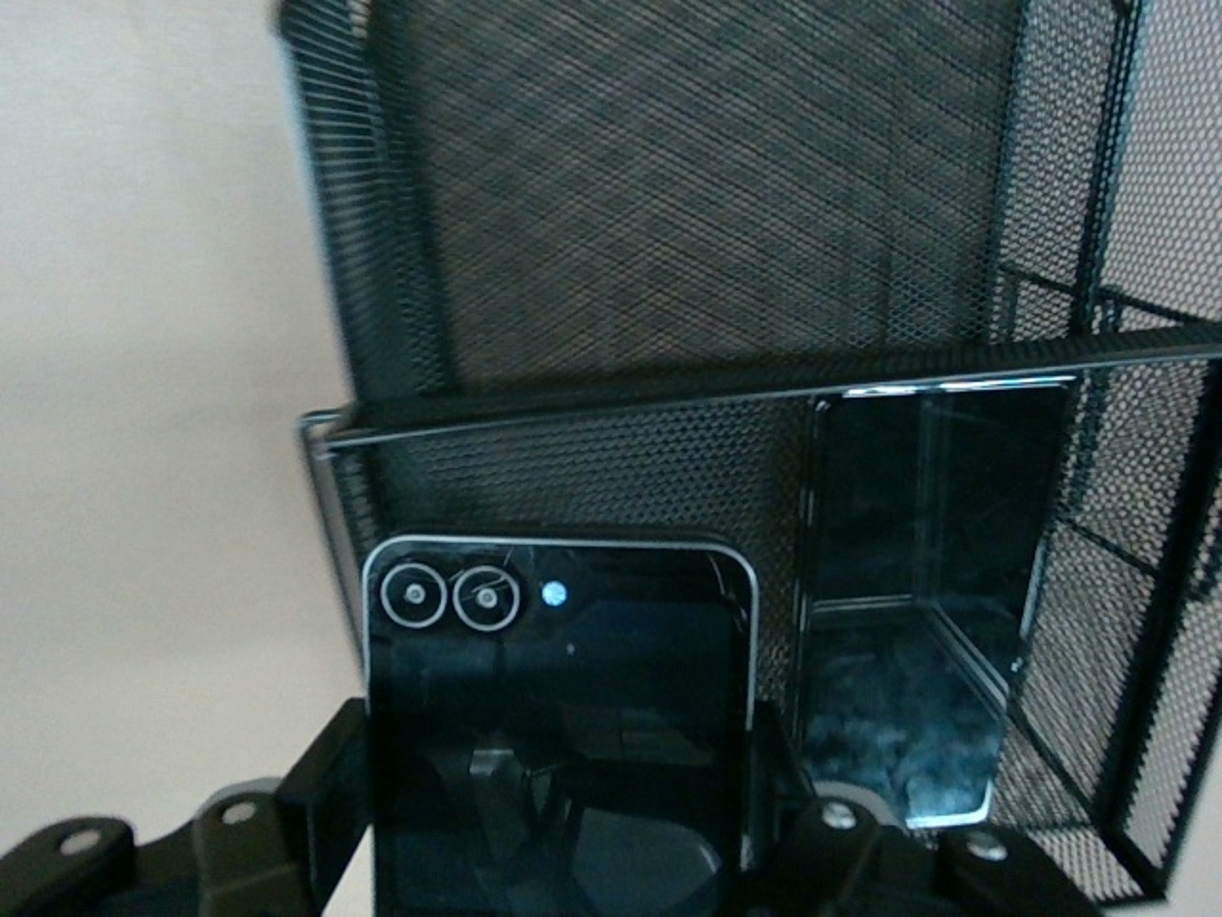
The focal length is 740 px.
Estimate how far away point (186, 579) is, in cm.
34.0
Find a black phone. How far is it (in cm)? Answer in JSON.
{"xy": [562, 688], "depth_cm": 14.1}
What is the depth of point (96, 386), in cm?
30.3
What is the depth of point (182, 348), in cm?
30.1
